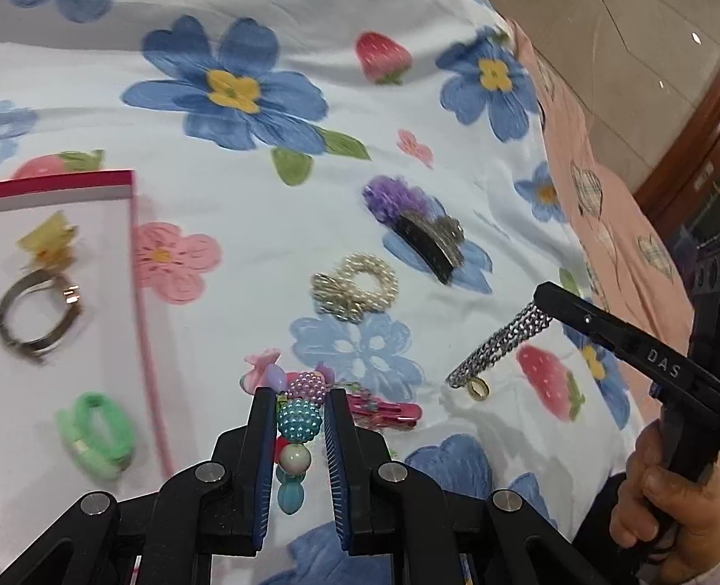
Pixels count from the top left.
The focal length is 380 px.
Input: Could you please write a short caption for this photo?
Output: Two black grippers handle jewelry and hair accessories on a floral cloth.
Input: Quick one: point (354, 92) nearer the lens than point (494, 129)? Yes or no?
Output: Yes.
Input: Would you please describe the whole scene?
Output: Jewelry and hair accessories are spread over a white cloth printed with blue flowers and strawberries, and a shallow white box with a red edge on the left holds a few more items. A black gripper in the foreground is at a cluster of colorful beads, while a hand on the right holds another black gripper with a silver chain at its tip. Part of a peach-colored cloth and a tiled floor can be seen at the upper right.
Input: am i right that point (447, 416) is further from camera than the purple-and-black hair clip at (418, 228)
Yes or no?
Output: No.
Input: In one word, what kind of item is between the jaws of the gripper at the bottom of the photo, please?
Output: Beads
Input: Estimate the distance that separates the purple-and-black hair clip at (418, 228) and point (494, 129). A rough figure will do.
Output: I get 41 cm.
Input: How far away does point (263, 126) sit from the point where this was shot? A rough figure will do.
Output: Close to 42 cm.
